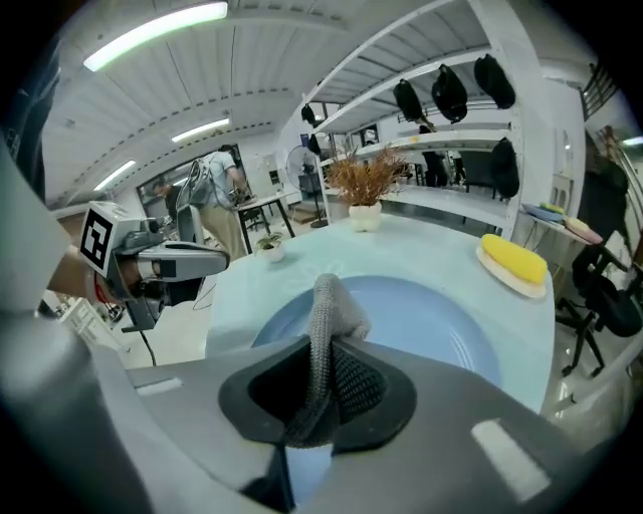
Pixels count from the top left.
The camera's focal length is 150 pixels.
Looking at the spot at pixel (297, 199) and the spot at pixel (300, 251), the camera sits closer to the spot at pixel (300, 251).
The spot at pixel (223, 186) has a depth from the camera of 107.5 centimeters.
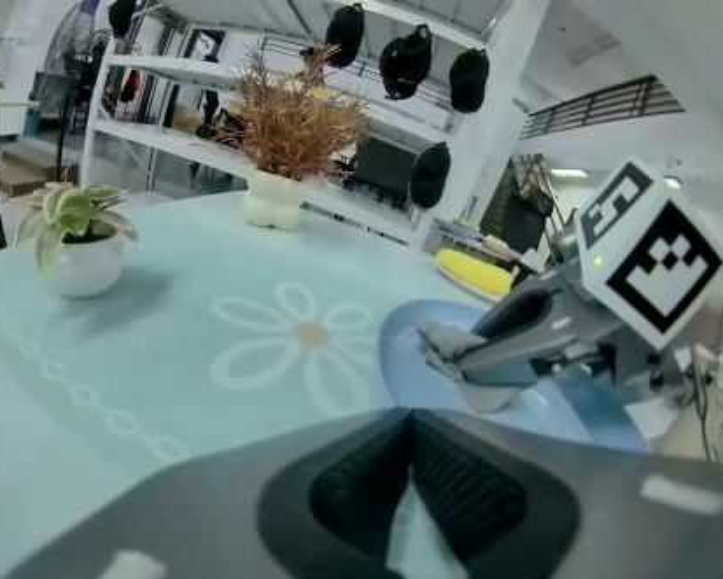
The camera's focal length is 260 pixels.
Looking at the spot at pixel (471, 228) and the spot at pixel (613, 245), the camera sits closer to the spot at pixel (613, 245).
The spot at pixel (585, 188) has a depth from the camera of 405.2 centimeters.
